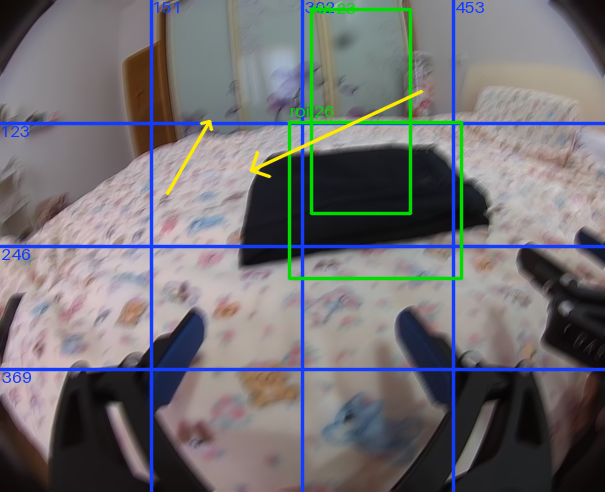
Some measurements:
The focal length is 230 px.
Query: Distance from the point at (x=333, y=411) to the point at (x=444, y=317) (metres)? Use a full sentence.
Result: As the crow flies, the point at (x=444, y=317) to the point at (x=333, y=411) is 0.094 meters.
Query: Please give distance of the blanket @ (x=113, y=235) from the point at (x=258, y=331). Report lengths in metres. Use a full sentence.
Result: Measured point to point, the blanket @ (x=113, y=235) and the point at (x=258, y=331) are 0.373 meters apart.
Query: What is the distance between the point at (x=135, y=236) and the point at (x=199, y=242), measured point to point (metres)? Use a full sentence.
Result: The estimated distance from the point at (x=199, y=242) to the point at (x=135, y=236) is 0.151 meters.
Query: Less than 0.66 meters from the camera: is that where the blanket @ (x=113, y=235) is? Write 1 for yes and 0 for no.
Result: 1
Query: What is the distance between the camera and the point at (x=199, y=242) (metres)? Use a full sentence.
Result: In this image, the depth of the point at (x=199, y=242) is roughly 0.263 meters.
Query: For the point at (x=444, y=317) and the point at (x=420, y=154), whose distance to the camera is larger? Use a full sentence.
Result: Checking the point at (x=444, y=317) against the point at (x=420, y=154), the farther from the camera turns out to be the point at (x=420, y=154).
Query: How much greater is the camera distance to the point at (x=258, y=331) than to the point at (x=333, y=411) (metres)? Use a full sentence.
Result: The additional distance from the camera to the point at (x=258, y=331), beyond the point at (x=333, y=411), is 0.052 meters.
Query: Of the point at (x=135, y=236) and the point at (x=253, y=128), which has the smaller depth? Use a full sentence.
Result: Out of the point at (x=135, y=236) and the point at (x=253, y=128), closest to the camera is the point at (x=135, y=236).
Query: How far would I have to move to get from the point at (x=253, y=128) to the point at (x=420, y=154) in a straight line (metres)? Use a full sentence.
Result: The straight-line distance between the point at (x=253, y=128) and the point at (x=420, y=154) is 2.076 meters.
